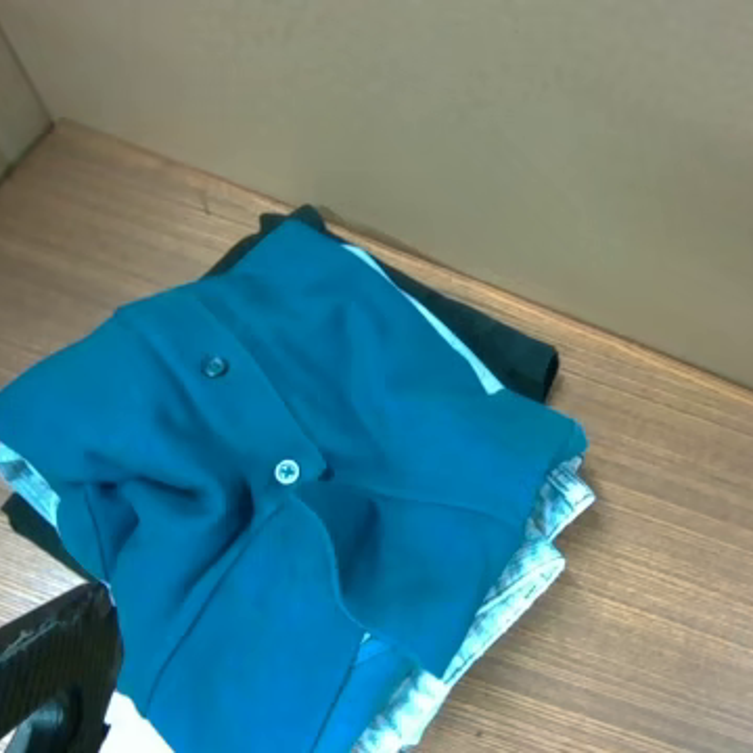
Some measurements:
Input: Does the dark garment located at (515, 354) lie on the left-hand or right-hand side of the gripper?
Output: Pretty sure it's right.
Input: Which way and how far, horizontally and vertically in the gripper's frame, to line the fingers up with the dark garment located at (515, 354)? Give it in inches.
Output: Move 1.6 inches to the right and 4.4 inches down.
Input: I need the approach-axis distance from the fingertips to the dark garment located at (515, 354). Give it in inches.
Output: It's 13.4 inches.
